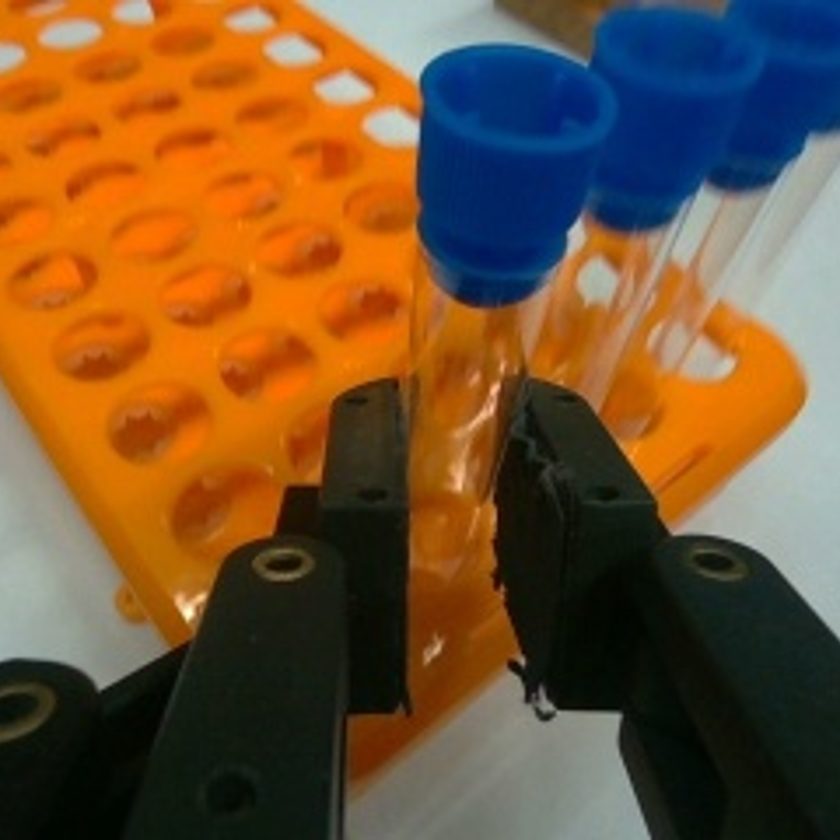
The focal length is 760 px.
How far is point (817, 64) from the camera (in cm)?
8.1
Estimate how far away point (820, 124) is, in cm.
9.5
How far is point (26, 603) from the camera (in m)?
0.164
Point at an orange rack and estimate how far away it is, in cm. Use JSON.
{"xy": [138, 159], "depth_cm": 17.7}
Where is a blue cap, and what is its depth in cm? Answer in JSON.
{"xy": [519, 106], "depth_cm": 6.1}
